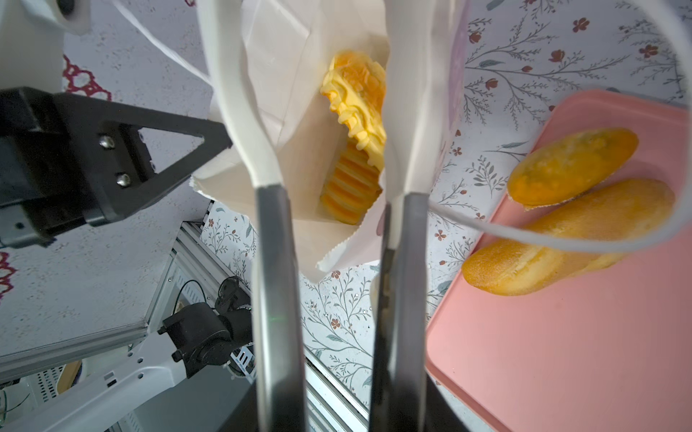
The TCP reaches the pink tray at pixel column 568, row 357 after a tool-frame translation of 25.3 cm right, 17.2 cm down and 10.7 cm forward.
Right now, the golden bread loaf at pixel column 510, row 267 is 25.0 cm from the gripper tips.
